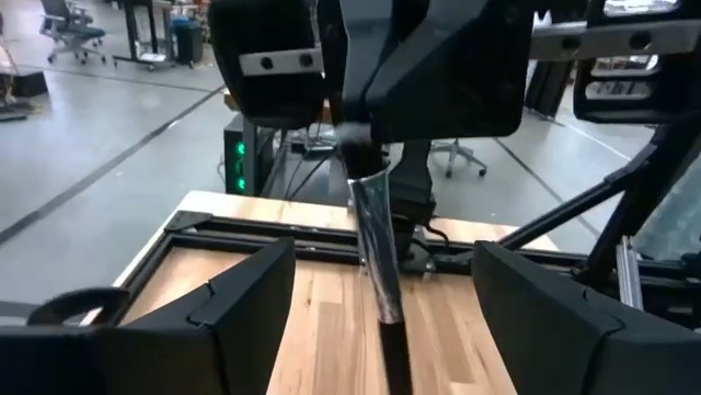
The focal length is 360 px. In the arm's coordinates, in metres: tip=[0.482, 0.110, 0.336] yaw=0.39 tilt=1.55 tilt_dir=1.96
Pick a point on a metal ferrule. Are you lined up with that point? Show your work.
Metal ferrule: pixel (370, 187)
Spot straight below the gripper: (385, 262)
Offset right in the picture ≈ -0.008 m
Offset up in the picture ≈ -0.009 m (measured in the arm's xy plane; from this camera angle, the point appears above the landing spot)
Picture right, in the arm's axes = (cos(yaw), sin(yaw)) = (cos(0.39), sin(0.39)) = (0.925, 0.380)
Picture up, in the arm's axes = (-sin(yaw), cos(yaw)) = (-0.380, 0.925)
Move = offset right × picture right + offset up × picture up = -0.008 × (0.925, 0.380) + (-0.009) × (-0.380, 0.925) = (-0.004, -0.011) m
Goal = tip + move = (0.482, 0.110) + (-0.004, -0.011) = (0.478, 0.099) m
Distance to move = √((-0.004)² + (-0.011)²) = 0.012 m
Lined up (within 0.02 m)? 0.012 < 0.02, so yes
